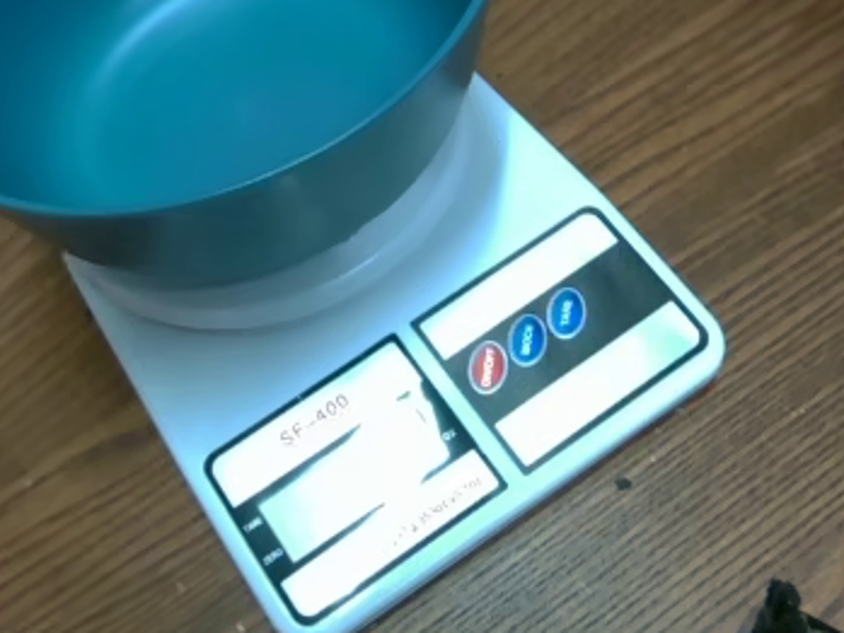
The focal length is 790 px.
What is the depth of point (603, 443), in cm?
22.0
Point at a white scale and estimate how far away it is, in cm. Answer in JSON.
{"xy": [385, 390], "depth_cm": 22.9}
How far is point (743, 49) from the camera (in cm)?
28.6
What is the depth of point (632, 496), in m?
0.226
